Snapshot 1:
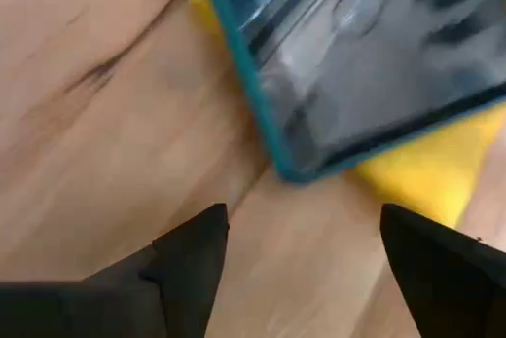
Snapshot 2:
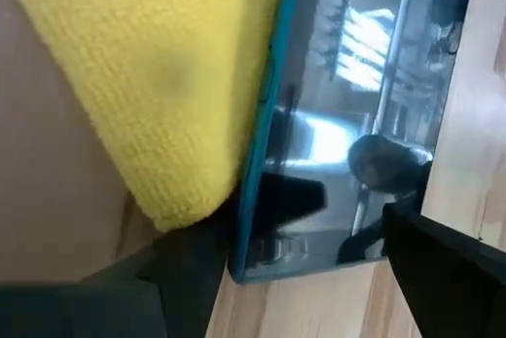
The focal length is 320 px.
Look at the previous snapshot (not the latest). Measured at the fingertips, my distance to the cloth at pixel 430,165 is 72 mm.
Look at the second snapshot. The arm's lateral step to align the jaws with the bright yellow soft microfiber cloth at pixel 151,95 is 42 mm to the left.
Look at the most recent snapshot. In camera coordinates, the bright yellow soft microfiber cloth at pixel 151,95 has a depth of 80 mm.
